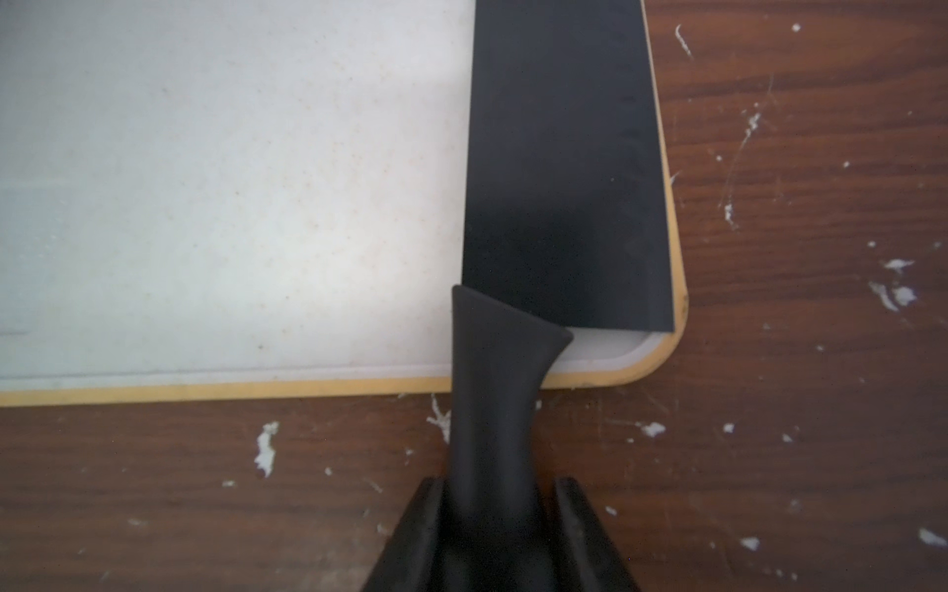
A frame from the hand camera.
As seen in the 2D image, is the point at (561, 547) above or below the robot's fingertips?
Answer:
In the 2D image, the point at (561, 547) is below the robot's fingertips.
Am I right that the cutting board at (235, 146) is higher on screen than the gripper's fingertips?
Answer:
Yes.
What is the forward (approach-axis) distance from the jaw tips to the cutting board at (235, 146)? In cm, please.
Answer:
7.2 centimetres from the fingertips.
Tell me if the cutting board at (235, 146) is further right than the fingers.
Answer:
no
